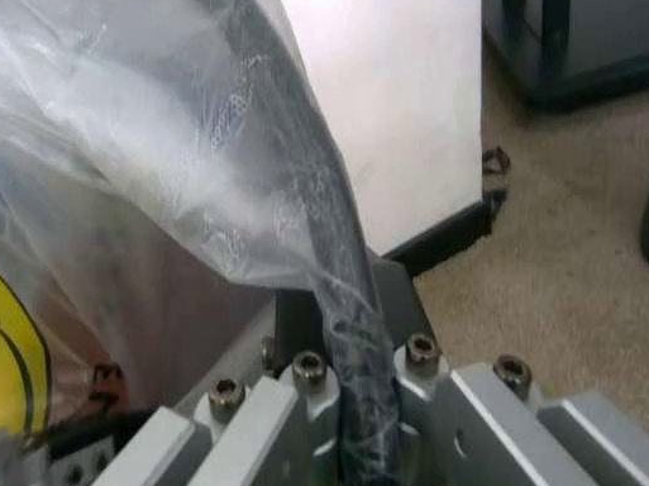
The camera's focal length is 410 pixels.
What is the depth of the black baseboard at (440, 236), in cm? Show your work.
Real span ~ 4.7 cm
Opposite edges: (435, 226), (451, 255)
Span in pixels = sqrt((451 - 435)**2 + (255 - 226)**2) = 33 px
Depth = focal length * real span / span in pixels = 410 * 4.7 / 33 = 58.4 cm
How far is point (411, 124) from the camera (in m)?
0.509
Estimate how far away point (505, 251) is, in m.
0.585
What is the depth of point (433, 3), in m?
0.455
